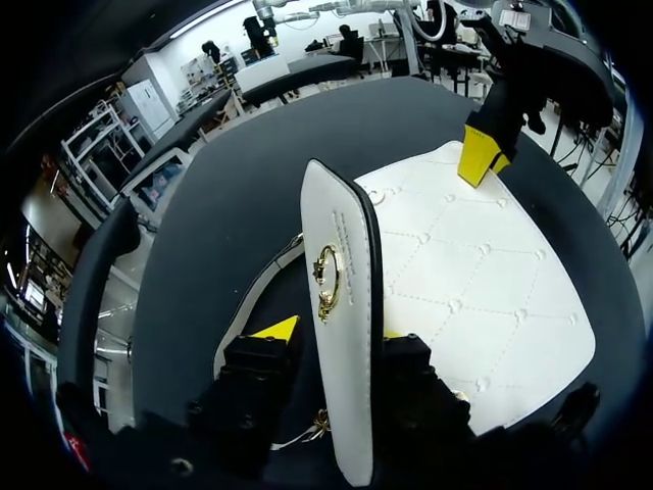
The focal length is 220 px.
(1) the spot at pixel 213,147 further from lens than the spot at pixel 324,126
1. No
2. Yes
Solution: 2
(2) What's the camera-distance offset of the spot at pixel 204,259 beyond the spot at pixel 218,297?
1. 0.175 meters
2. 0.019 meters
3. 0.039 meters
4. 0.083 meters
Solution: 3
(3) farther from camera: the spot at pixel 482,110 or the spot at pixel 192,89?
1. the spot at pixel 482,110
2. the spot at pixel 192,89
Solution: 2
